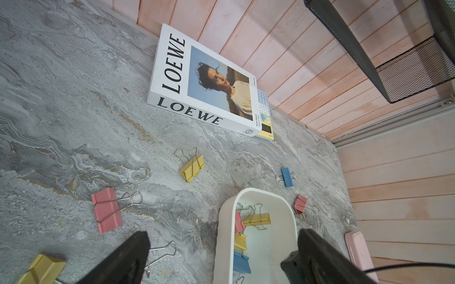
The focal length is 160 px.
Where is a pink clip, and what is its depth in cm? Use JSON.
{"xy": [301, 202], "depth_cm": 43.9}
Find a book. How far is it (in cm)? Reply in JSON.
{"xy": [201, 87], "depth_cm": 33.8}
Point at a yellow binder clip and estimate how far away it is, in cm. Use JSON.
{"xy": [192, 168], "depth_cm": 29.3}
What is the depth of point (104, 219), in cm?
20.8
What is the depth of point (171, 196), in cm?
27.3
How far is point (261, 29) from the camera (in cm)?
38.2
